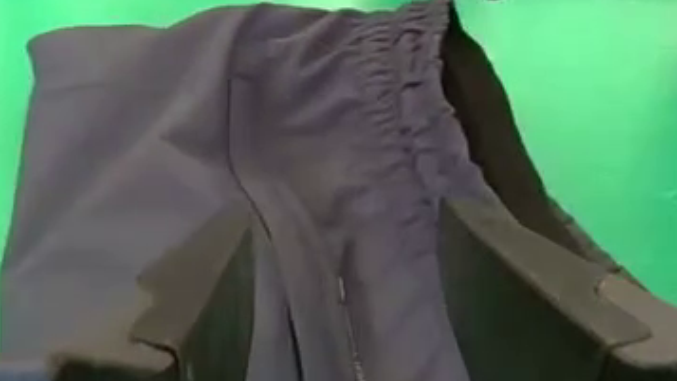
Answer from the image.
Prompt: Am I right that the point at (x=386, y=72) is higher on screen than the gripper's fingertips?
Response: Yes.

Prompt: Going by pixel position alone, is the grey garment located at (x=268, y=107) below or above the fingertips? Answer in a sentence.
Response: The grey garment located at (x=268, y=107) appears above the fingertips in the picture.

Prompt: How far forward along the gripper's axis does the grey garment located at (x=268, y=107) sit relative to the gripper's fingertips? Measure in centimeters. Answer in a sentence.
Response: Looking down the gripper's axis, the fingertips are behind the grey garment located at (x=268, y=107) by 17.4 cm.

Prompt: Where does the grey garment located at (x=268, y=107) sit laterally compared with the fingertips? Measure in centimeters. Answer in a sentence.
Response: Taken left-right from the claw, the grey garment located at (x=268, y=107) is located 2.0 cm to the left.

